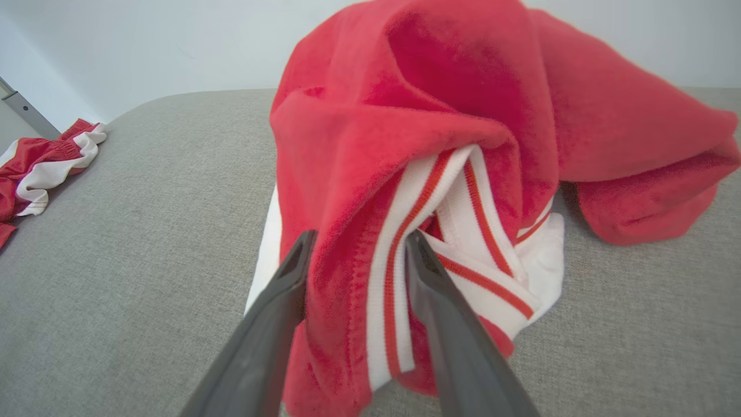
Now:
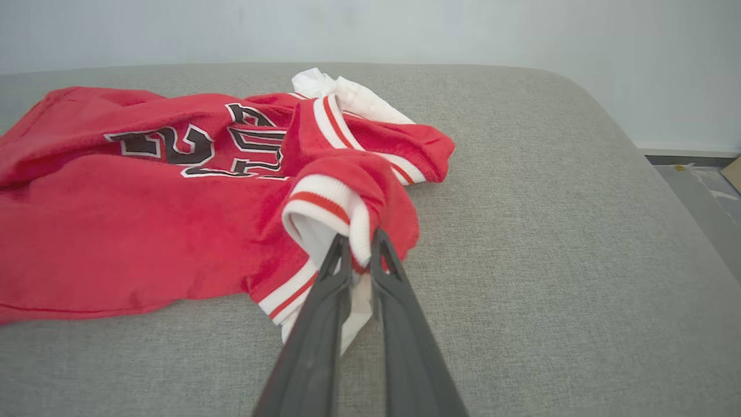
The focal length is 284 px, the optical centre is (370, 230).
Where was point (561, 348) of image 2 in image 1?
out of view
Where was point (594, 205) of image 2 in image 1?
out of view
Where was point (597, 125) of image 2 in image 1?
out of view
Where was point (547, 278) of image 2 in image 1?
out of view
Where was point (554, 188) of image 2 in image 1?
out of view
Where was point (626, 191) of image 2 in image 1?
out of view
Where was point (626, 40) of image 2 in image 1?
out of view
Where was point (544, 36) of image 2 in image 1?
out of view
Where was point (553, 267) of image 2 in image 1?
out of view
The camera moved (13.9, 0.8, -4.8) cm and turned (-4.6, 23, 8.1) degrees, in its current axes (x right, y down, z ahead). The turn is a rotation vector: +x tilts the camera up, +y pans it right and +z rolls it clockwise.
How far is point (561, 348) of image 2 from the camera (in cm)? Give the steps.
Same point in image 1: out of view, so can't triangulate
Depth ≈ 17.8 cm
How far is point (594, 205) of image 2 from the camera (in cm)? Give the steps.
Same point in image 1: out of view, so can't triangulate
Depth ≈ 24.2 cm
